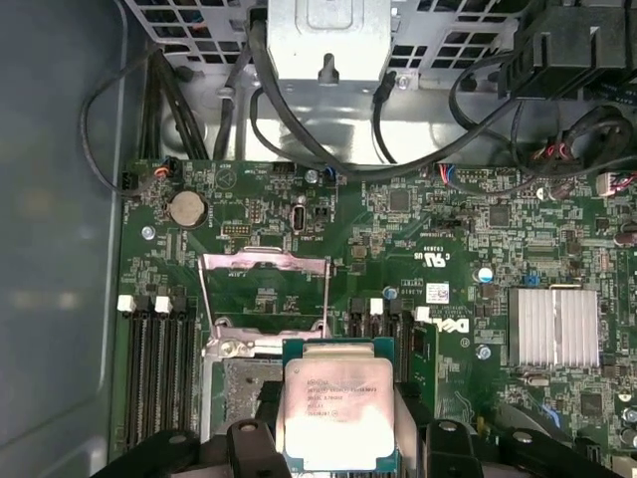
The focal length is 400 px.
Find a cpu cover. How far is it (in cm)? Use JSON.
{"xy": [224, 261], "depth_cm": 22.8}
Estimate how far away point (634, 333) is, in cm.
22.2
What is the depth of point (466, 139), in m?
0.216
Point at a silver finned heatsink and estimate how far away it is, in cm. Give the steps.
Position in the image: (554, 328)
Opposite edges: (509, 328), (597, 328)
Size in the image = 597 - 509 = 88 px
Actual size ≈ 4.7 cm
Distance from the camera = focal length · actual size / size in the image = 400 · 4.7 / 88 = 21.4 cm
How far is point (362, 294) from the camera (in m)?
0.226
